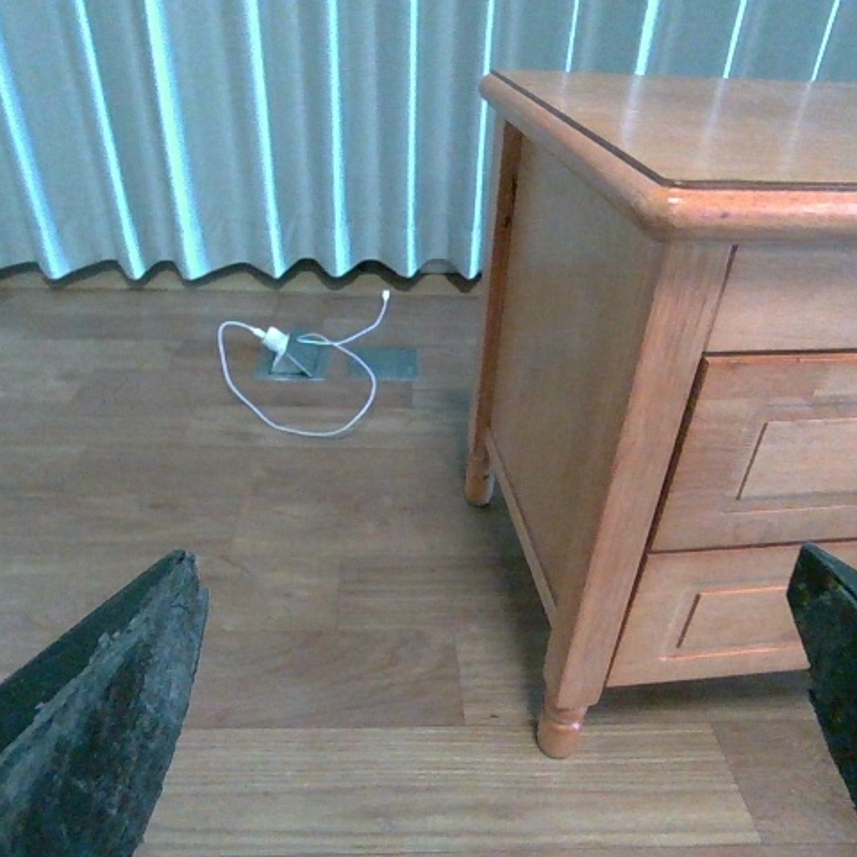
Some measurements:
the drawer near (807, 447) lateral side vs the fingertips:
right
the drawer near (807, 447) forward distance from tips along the approach axis:
31 cm
